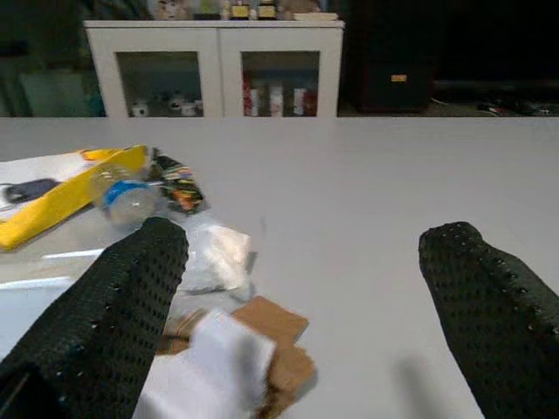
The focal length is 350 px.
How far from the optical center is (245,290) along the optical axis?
23.8cm

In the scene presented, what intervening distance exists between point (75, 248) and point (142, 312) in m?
0.284

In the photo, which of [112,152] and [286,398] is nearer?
[286,398]

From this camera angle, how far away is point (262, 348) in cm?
16.9

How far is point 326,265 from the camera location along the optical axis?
28.3 centimetres

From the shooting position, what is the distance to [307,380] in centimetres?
19.5

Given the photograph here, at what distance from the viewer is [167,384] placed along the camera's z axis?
0.164m

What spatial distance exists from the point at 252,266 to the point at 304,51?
3.055ft

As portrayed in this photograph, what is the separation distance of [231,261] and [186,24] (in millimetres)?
952

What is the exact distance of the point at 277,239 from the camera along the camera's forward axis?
1.042 feet

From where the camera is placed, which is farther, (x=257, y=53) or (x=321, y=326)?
(x=257, y=53)

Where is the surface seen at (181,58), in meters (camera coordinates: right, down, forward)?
(-0.284, -0.436, 1.045)

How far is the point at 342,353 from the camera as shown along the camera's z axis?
0.208m

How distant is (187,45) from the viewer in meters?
1.016

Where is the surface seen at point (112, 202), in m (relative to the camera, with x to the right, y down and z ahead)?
(-0.143, -0.002, 0.305)

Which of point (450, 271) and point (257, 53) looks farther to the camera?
point (257, 53)

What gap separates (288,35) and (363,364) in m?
0.999
